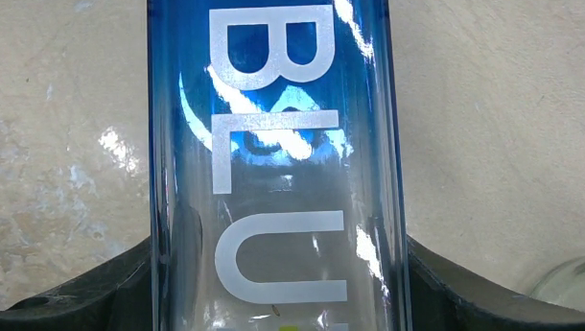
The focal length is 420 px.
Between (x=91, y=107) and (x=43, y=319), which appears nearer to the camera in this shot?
(x=43, y=319)

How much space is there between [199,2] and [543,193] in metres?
0.179

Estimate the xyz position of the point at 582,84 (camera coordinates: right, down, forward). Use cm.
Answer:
(13.7, -3.8, 19.8)

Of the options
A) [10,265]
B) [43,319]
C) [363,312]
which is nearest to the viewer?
[43,319]

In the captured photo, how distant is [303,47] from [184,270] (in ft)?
0.190

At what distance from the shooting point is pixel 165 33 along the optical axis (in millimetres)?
98

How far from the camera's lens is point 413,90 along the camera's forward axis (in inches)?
7.78

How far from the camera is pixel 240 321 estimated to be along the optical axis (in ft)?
0.304

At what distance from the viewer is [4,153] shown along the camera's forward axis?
0.643ft

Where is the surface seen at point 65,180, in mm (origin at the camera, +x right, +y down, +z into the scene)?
(-108, 7, 196)

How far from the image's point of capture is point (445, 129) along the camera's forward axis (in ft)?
0.647

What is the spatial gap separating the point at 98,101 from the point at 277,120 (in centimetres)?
13.7

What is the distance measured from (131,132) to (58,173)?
4.0cm

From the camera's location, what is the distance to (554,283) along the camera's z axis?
19.5 cm

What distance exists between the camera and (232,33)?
0.318 ft

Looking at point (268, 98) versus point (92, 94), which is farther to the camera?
point (92, 94)

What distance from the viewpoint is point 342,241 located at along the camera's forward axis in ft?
0.309

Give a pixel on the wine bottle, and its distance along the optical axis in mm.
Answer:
(275,130), 95 mm
